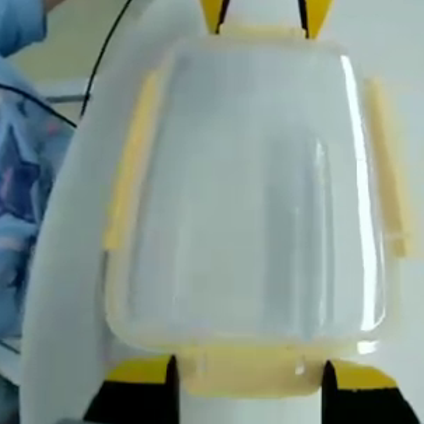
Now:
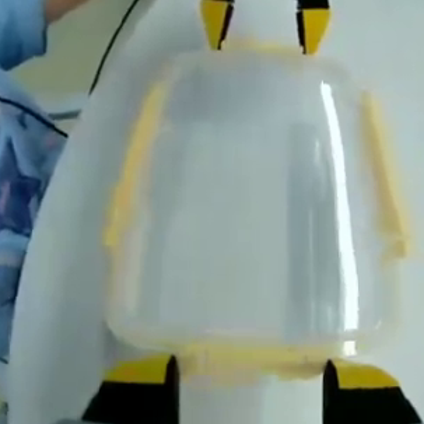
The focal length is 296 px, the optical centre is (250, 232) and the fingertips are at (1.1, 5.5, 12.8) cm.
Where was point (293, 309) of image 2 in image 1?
[290, 309]
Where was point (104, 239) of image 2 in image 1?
[105, 241]
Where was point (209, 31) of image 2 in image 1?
[206, 14]
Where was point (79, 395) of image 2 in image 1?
[80, 394]
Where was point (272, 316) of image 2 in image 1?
[270, 312]
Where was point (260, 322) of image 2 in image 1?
[258, 322]
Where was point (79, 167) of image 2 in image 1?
[83, 161]
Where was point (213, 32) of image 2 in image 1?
[211, 16]
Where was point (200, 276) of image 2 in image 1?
[202, 271]
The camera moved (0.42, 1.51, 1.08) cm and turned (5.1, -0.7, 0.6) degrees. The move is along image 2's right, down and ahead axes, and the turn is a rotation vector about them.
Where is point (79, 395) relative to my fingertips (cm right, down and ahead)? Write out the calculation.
Match in image 1: (80, 394)
Lens distortion: too large to triangulate
Depth ≈ 15.5 cm
Right of the camera ≈ -11.9 cm
Down from the camera ≈ 11.3 cm
From the fingertips = (right, down, depth) - fingertips = (-11.9, 11.3, 15.5) - (1.1, 5.5, 12.8) = (-13.0, 5.8, 2.7) cm
Between the fingers? no
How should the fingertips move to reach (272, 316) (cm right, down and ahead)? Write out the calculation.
Match in image 1: (270, 312)
Lens distortion: too large to triangulate
Depth ≈ 18.4 cm
Right of the camera ≈ 1.4 cm
Down from the camera ≈ 5.5 cm
From the fingertips = (right, down, depth) - fingertips = (1.4, 5.5, 18.4) - (1.1, 5.5, 12.8) = (0.3, 0.0, 5.6) cm
Between the fingers? no
